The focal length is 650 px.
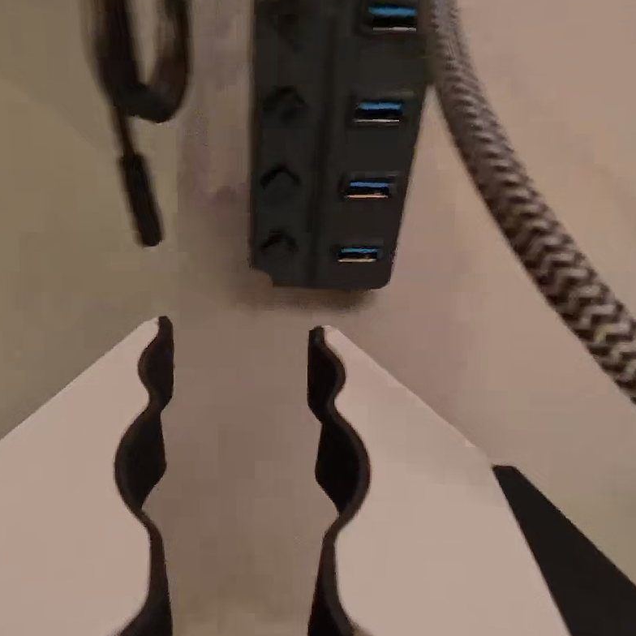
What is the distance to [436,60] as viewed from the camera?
0.11 meters

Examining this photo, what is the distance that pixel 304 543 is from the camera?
0.20 metres

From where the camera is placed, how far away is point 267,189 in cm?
19.1

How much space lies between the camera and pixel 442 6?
11.5 centimetres

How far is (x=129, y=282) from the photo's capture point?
0.23m

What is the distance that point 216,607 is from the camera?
19.4 cm

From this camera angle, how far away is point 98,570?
71 mm
